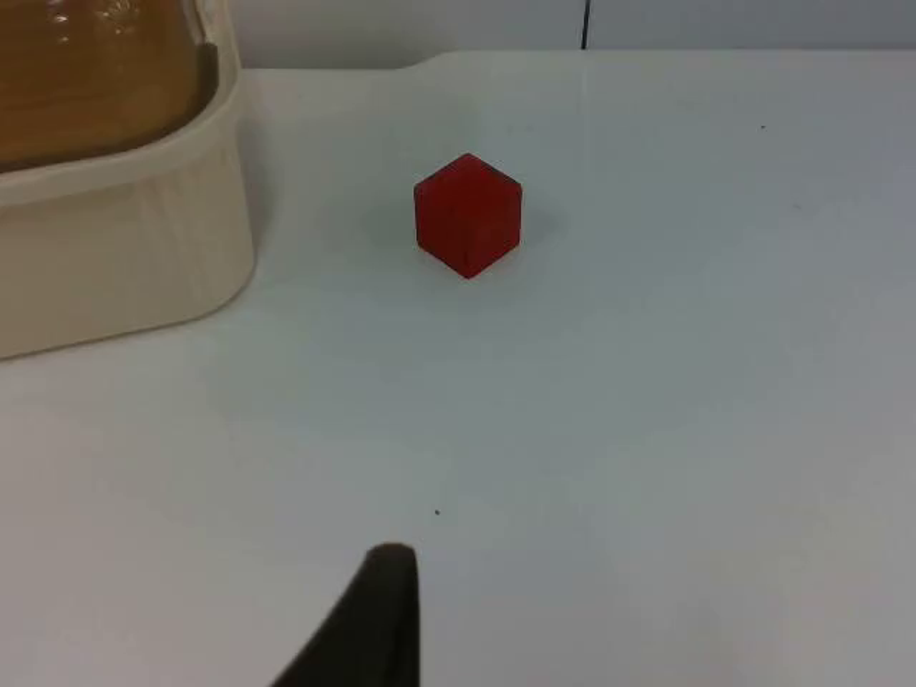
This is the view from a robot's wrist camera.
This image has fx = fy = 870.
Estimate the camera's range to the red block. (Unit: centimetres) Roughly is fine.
52 cm
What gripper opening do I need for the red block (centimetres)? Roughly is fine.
8 cm
